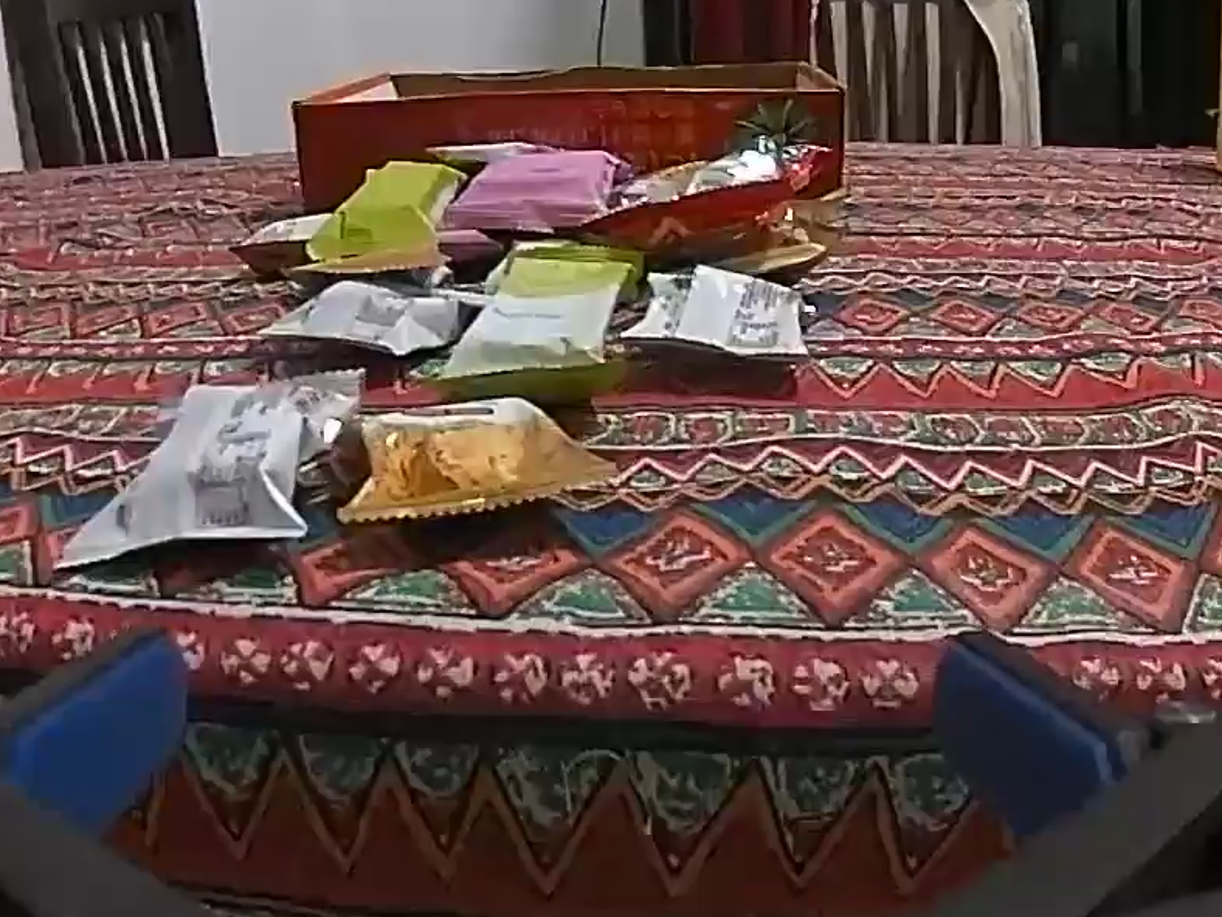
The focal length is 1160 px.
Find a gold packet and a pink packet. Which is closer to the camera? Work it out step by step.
Gold packet: pixel (469, 466), depth ≈ 27.9 cm
Pink packet: pixel (538, 186), depth ≈ 52.8 cm
Depths: 27.9 < 52.8
Closer to the camera: gold packet
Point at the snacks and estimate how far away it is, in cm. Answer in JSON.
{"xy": [546, 272], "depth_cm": 43.1}
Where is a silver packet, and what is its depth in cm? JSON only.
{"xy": [220, 474], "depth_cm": 25.6}
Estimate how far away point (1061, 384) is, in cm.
35.3
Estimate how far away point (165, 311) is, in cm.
47.2
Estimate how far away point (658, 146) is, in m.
0.64
